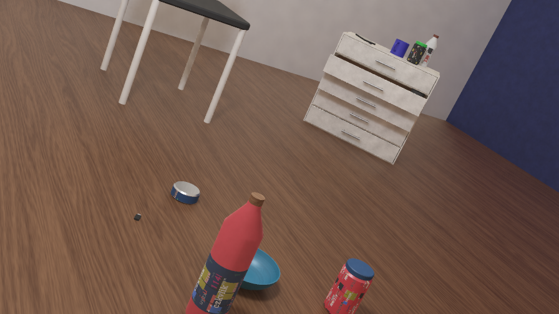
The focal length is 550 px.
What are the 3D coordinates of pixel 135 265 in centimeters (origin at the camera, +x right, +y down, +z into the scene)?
(-33.2, 25.0, 128.1)

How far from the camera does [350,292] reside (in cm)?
139.0

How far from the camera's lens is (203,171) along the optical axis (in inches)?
75.56

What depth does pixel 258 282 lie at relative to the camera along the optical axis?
141.6 centimetres

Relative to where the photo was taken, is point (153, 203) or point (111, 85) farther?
point (111, 85)

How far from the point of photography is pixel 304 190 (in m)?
2.152

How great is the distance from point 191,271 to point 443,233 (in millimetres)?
1359

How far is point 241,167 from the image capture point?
2.093m

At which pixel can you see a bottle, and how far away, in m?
(229, 260), 1.121 m

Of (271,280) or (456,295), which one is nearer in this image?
(271,280)

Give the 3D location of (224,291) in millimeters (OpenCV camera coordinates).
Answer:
(-114, 278, 1148)

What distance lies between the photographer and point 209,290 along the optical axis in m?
1.149

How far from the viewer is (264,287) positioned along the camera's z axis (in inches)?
52.92

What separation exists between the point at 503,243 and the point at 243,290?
164.6 centimetres

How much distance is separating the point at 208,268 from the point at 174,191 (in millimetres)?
534

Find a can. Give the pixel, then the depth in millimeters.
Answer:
(185, 192), 1636 millimeters

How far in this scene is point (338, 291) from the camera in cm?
140.6

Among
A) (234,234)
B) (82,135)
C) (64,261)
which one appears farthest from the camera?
(82,135)

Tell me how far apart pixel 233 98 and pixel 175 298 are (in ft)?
6.004

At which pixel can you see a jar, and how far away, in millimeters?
(349, 288), 1388 millimeters
